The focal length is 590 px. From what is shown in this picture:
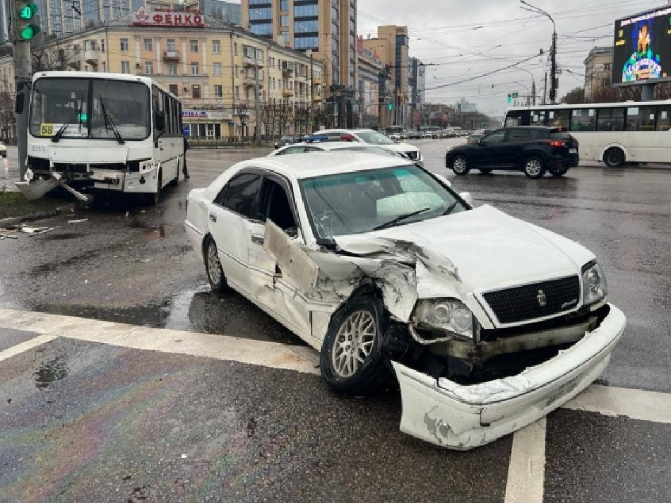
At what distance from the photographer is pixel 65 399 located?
413 cm

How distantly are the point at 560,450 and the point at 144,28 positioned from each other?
79781mm

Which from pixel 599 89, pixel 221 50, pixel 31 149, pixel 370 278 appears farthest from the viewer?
pixel 221 50

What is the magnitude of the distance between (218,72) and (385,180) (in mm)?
76103

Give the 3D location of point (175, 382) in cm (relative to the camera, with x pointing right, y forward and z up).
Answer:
(-117, 433, -96)

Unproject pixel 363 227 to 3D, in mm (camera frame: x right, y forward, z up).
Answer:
(214, 4565, 185)

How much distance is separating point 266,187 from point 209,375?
5.84ft

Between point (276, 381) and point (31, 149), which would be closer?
point (276, 381)

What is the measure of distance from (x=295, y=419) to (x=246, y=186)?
2705 mm

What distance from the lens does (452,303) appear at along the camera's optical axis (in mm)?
3364

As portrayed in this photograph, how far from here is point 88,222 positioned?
470 inches

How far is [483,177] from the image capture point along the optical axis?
20.6m

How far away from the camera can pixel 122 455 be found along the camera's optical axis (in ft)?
11.1

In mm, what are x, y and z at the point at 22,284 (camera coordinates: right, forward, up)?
(-3859, 7336, -405)

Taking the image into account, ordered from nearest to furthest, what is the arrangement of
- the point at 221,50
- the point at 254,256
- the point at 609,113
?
1. the point at 254,256
2. the point at 609,113
3. the point at 221,50

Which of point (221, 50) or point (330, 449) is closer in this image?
point (330, 449)

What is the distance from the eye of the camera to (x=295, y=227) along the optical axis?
4721 mm

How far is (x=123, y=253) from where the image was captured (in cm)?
899

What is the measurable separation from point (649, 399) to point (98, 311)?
201 inches

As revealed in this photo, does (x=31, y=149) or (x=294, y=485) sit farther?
(x=31, y=149)

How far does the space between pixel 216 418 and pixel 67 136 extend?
34.6 feet

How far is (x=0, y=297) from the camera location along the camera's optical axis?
6.78m

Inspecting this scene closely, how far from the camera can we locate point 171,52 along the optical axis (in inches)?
2947
